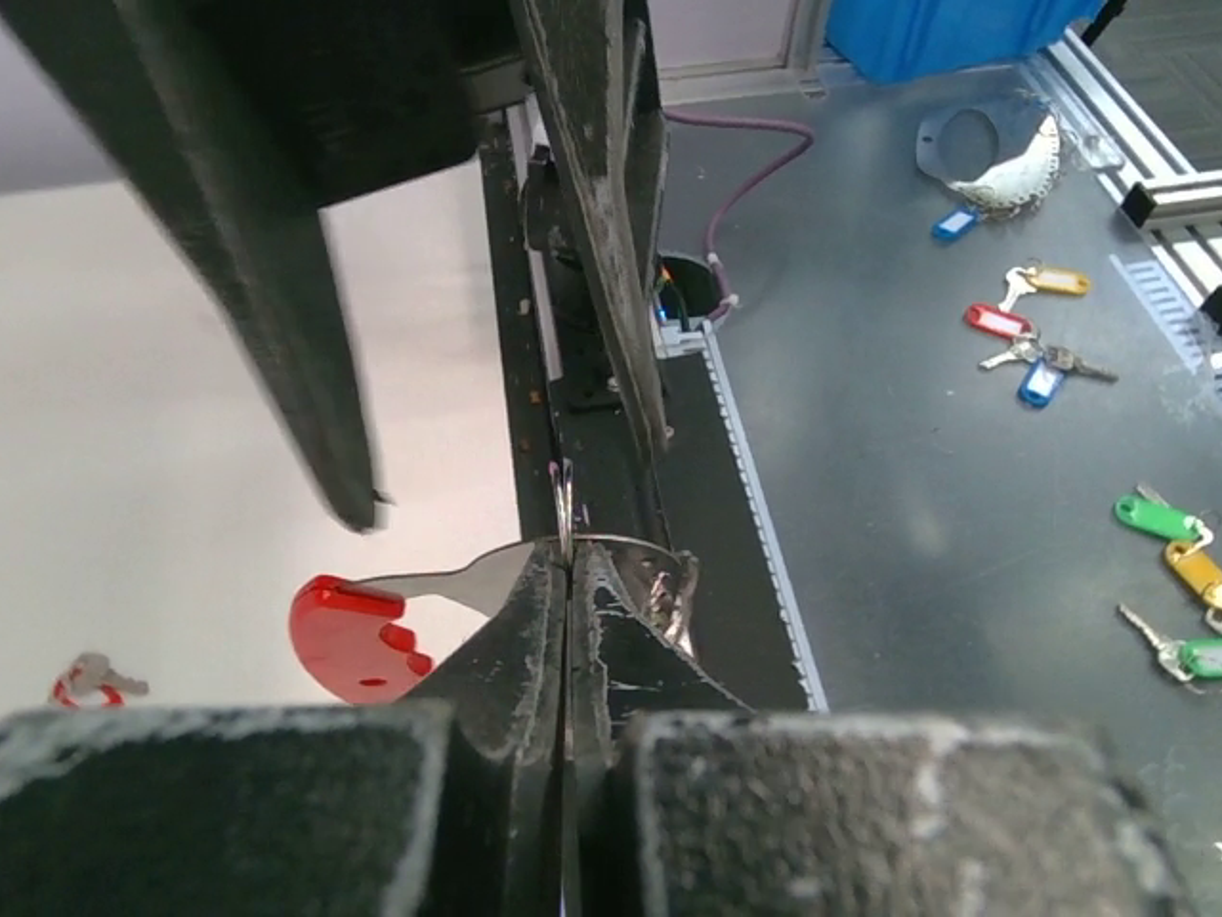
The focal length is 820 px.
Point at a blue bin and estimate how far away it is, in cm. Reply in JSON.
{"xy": [904, 39], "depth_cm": 75.0}
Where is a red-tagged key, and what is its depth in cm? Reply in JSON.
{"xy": [999, 323], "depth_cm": 61.9}
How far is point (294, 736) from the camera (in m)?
0.033
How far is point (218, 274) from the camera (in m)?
0.123
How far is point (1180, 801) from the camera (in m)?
0.434
